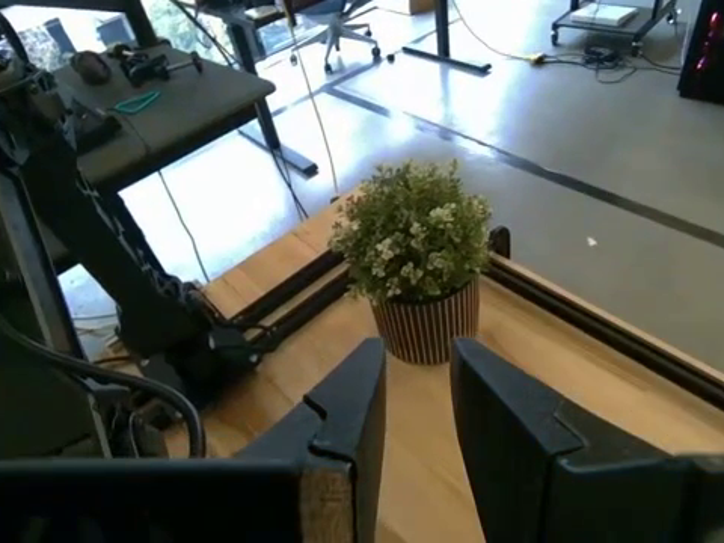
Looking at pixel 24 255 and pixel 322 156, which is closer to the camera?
pixel 24 255

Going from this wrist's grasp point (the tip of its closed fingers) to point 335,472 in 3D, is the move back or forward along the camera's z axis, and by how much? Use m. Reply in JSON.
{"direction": "back", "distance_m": 0.064}

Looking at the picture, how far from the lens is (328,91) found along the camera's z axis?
11.454ft

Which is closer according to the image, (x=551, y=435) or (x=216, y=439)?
(x=551, y=435)

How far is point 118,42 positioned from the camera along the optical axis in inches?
47.28

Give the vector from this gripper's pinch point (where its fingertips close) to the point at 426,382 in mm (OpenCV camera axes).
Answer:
(63, 113, 470)

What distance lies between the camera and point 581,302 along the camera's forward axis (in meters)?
0.606

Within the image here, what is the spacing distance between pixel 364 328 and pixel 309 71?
11.679 ft

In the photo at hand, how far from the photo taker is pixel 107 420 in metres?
0.233

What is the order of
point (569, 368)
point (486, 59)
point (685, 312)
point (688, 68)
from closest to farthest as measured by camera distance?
1. point (569, 368)
2. point (685, 312)
3. point (688, 68)
4. point (486, 59)

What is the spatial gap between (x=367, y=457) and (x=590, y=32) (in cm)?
397.3

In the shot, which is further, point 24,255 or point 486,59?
point 486,59

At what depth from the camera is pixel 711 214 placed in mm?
1932

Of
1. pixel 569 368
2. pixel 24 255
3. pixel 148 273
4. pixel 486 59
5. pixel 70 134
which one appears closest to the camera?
pixel 24 255

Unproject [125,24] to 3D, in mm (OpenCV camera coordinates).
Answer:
(-625, -654, 1300)

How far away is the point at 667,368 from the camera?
0.522m

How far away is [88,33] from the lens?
133.3 centimetres

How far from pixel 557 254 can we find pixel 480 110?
1323mm

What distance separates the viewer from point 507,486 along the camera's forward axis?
7.2 centimetres

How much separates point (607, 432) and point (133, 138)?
37.64 inches

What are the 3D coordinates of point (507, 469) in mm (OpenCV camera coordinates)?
(22, 30, 72)

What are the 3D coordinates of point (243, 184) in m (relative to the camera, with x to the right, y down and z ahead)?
(-0.665, -0.489, 2.766)

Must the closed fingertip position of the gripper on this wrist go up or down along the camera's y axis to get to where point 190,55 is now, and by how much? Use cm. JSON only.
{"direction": "up", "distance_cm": 50.5}

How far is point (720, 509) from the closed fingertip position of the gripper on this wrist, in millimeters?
76

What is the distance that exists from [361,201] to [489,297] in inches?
9.91

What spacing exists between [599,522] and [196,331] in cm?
54.6

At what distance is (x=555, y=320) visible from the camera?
23.98 inches
